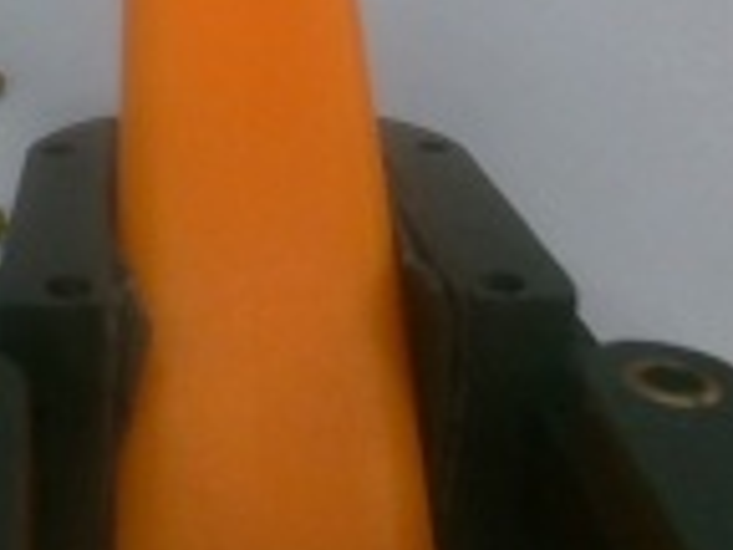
| farther one between the spot at <73, 369> and the spot at <705, 78> | spot at <705, 78> |
| camera-nearest of the spot at <2, 17> and the spot at <43, 252> | spot at <43, 252> |
| the spot at <572, 496> depth from viewpoint (centimeters) | 7.6 |
| Euclidean the spot at <272, 73>–the spot at <43, 252> (centimeters) | 2.1 |
| the spot at <572, 496> to the spot at <73, 369> dist (centimeters) | 3.3 |
| the spot at <577, 516> z-depth (centimeters) | 7.6 |
